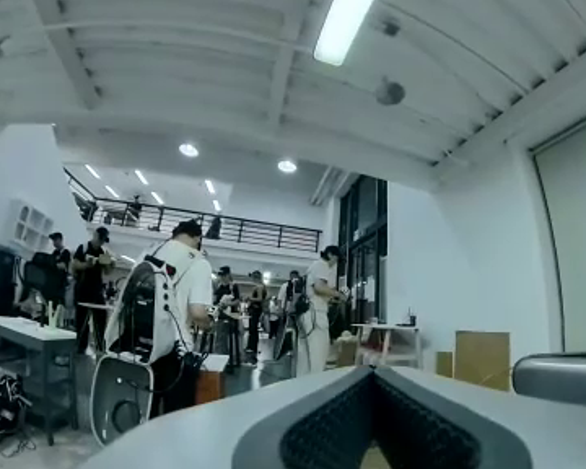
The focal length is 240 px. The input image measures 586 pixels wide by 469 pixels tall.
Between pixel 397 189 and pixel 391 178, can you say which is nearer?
pixel 391 178

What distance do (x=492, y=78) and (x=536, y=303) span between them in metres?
1.821

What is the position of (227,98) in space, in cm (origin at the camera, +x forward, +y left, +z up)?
(220.1, 65.2, 122.8)

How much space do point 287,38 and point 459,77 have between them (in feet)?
4.300

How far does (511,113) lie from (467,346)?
220.8cm

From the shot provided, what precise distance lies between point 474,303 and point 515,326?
1.606ft

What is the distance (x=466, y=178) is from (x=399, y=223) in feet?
4.628

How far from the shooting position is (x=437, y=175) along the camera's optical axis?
2.550 metres

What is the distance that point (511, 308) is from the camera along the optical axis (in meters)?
1.381

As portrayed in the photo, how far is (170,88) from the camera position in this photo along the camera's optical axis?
2.130 meters

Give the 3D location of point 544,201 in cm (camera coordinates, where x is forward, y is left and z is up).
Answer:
(135.5, -204.3, 32.4)

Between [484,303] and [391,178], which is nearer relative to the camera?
[484,303]

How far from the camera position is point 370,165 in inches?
96.99

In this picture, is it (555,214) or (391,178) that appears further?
(391,178)

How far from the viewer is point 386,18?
1.229 meters

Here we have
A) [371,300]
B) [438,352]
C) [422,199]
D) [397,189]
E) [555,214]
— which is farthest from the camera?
[371,300]

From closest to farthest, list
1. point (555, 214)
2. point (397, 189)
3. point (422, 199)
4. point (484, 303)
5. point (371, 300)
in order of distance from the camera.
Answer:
point (555, 214) < point (484, 303) < point (422, 199) < point (397, 189) < point (371, 300)

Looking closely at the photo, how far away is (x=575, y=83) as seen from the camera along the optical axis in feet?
2.760

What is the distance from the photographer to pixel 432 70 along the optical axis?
148.8cm

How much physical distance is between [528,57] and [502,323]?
2.148m

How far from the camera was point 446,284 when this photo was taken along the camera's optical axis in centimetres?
223.5

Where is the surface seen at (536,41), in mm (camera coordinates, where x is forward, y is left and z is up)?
(902, -1514, 1412)

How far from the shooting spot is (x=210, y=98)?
2213 mm
